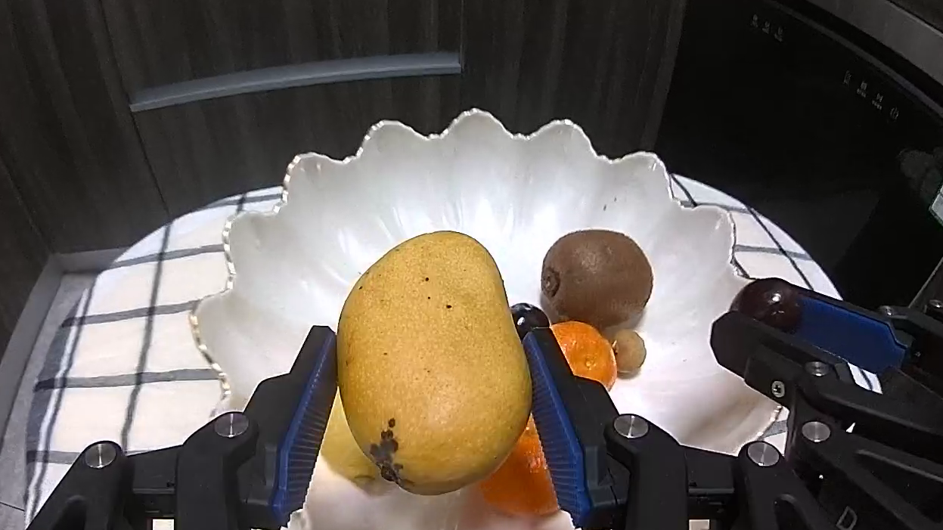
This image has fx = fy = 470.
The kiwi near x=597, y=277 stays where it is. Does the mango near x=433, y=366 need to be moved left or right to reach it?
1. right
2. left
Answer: 1
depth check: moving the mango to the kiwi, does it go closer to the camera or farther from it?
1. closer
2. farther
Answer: 2
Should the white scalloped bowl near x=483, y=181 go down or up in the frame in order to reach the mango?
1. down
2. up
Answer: 1
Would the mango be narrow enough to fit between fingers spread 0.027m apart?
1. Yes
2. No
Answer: 2
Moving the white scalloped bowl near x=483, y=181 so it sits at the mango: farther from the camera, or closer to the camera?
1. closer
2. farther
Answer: 1
